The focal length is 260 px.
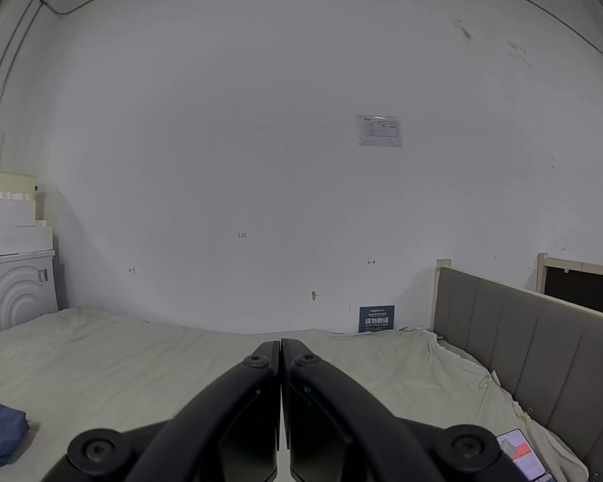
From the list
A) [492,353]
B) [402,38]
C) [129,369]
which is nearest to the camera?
[492,353]

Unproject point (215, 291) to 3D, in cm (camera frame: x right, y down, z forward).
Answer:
(-42.0, 25.1, 121.0)

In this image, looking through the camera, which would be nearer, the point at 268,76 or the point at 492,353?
the point at 492,353

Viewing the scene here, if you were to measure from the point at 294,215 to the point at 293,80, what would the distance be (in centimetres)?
70.2

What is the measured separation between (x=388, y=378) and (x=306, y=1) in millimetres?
1933

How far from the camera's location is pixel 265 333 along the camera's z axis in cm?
119.7

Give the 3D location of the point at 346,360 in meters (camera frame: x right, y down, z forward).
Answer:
(0.168, 0.440, 0.888)

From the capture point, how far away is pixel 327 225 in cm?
119.2

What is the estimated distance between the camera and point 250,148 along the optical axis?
46.36 inches

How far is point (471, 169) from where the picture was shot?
116.4 cm

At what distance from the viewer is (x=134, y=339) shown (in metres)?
0.922

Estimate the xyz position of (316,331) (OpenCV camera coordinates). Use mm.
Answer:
(75, 431, 1186)

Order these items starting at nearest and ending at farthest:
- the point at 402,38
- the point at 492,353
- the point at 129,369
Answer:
the point at 492,353
the point at 129,369
the point at 402,38

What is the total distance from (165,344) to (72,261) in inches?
38.51

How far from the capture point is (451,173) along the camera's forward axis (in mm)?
1169

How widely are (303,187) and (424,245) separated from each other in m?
0.655

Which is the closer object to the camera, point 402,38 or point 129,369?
point 129,369

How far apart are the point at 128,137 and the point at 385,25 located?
5.382ft

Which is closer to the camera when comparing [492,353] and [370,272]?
[492,353]

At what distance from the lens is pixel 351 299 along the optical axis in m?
1.206

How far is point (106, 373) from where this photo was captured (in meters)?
0.621

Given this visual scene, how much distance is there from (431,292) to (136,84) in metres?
2.038

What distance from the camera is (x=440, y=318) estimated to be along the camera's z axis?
1018mm
